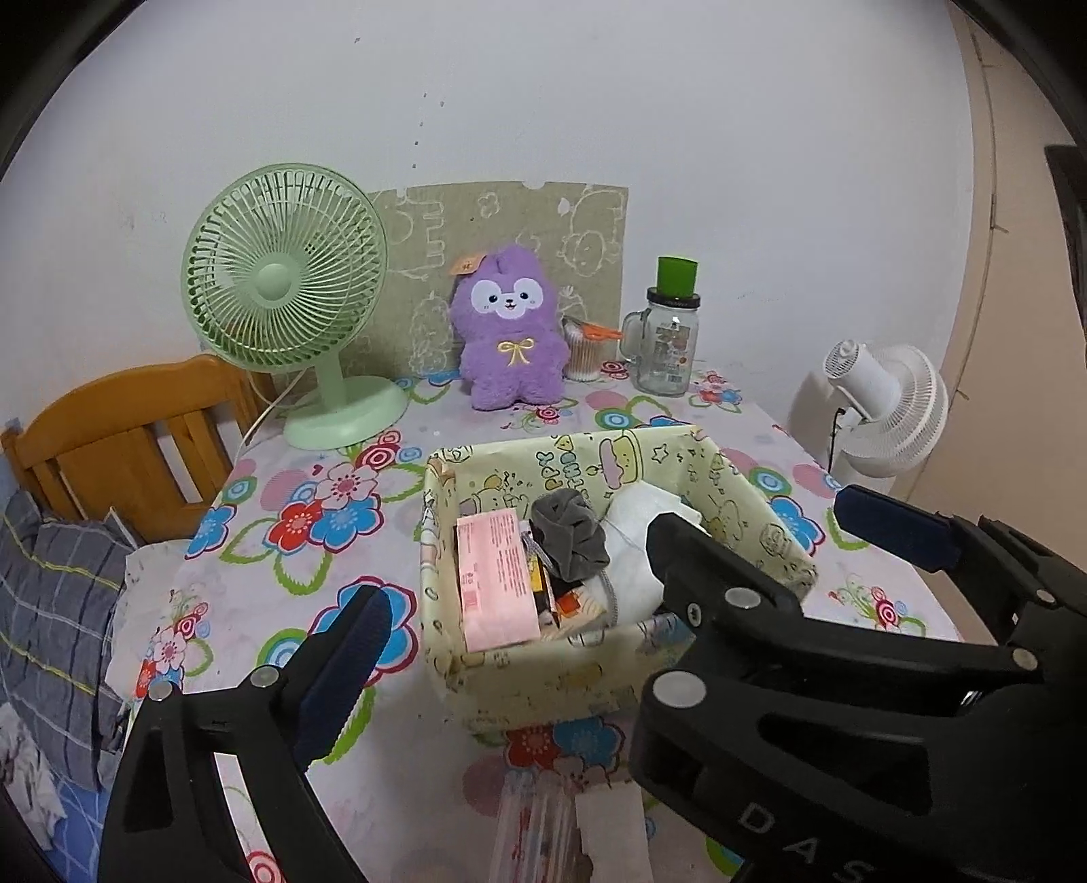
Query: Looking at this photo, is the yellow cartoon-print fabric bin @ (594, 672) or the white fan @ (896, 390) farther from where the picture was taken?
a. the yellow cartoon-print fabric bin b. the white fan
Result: b. the white fan
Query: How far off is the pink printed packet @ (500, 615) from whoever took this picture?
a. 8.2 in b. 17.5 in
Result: a. 8.2 in
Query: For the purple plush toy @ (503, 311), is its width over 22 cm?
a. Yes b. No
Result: b. No
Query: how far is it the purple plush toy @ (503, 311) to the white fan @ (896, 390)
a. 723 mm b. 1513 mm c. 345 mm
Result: a. 723 mm
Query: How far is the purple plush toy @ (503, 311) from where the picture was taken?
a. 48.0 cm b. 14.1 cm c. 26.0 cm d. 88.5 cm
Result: a. 48.0 cm
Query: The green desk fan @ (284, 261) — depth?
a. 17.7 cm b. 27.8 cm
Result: b. 27.8 cm
